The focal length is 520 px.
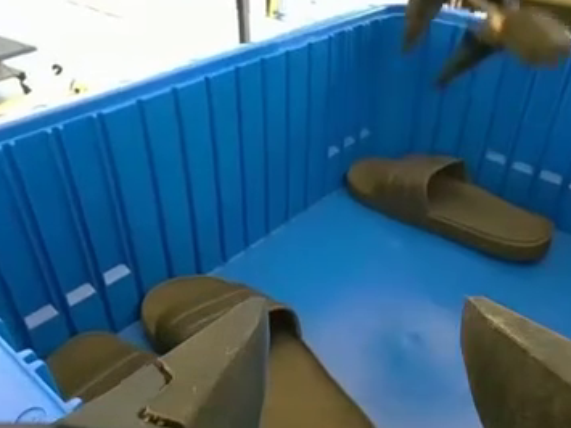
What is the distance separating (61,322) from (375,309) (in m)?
0.26

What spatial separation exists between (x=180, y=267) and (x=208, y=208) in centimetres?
5.9

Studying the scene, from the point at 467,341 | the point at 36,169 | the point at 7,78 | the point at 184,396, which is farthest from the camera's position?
the point at 7,78

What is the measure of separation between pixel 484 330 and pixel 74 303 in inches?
14.49

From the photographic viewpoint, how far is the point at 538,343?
7.9 cm

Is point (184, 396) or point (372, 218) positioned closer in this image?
point (184, 396)

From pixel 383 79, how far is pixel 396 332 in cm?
31.5

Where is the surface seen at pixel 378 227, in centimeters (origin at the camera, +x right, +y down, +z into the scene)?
(10.4, 1.6, 57.5)

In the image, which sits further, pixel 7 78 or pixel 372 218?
pixel 7 78

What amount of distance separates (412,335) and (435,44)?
13.01 inches

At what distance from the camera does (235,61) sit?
43.9 centimetres

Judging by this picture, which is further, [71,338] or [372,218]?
[372,218]

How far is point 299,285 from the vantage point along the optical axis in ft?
1.63

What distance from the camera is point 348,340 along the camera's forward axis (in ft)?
1.44

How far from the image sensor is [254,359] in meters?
0.09

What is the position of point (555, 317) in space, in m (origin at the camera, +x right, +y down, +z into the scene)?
(0.247, 0.095, 0.459)

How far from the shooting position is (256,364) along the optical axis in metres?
0.09

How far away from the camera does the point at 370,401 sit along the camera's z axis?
389 mm

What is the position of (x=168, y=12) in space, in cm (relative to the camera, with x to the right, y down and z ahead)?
(-101.3, -174.4, 461.6)

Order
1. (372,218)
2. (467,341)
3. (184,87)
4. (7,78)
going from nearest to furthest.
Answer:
1. (467,341)
2. (184,87)
3. (372,218)
4. (7,78)

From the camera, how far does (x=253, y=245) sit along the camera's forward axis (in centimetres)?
54.4

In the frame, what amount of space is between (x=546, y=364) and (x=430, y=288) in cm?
43.7

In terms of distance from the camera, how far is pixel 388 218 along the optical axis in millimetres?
590
